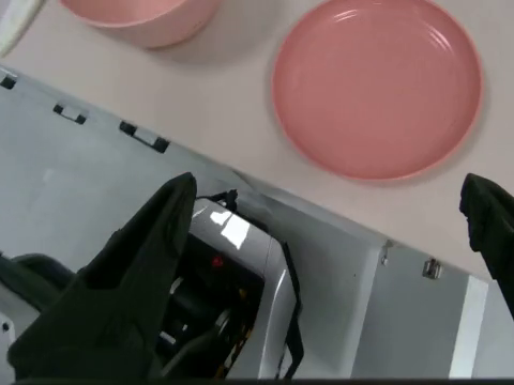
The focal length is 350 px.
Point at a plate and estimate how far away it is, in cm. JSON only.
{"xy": [378, 86], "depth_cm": 30.4}
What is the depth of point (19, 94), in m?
1.24
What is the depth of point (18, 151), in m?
1.22
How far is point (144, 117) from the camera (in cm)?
32.1
